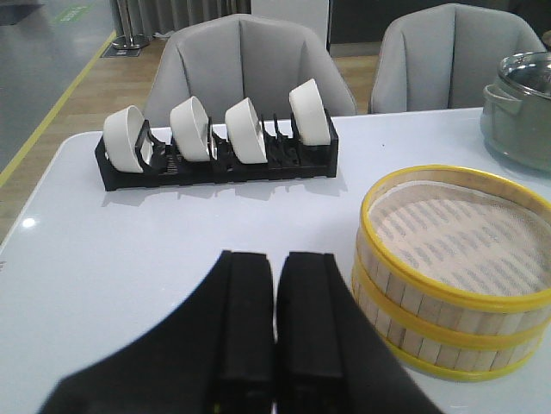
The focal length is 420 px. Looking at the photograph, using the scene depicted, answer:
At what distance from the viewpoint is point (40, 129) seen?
8.354ft

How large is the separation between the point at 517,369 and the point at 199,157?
1.730 ft

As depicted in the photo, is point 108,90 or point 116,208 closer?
point 116,208

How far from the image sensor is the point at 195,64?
967mm

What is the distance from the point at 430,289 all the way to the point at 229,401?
0.354 meters

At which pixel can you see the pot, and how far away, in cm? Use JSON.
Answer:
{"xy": [522, 108], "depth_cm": 69.6}

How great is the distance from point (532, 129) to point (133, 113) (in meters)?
0.662

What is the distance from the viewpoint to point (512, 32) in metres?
1.030

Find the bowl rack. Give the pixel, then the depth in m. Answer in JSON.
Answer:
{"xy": [215, 160], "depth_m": 0.722}

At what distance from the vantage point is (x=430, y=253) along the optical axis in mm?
451

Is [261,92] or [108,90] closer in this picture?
[261,92]

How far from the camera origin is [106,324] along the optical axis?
50.5 cm

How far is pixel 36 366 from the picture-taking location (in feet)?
1.522

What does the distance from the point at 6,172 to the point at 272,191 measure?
2001mm

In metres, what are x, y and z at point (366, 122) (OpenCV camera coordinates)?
(0.193, -0.141, 0.907)

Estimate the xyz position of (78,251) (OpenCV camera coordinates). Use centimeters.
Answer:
(-28.1, 9.0, 60.6)

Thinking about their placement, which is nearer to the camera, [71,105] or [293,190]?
[293,190]

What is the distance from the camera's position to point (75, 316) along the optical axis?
0.516m

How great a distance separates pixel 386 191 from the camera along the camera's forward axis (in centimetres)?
50.8
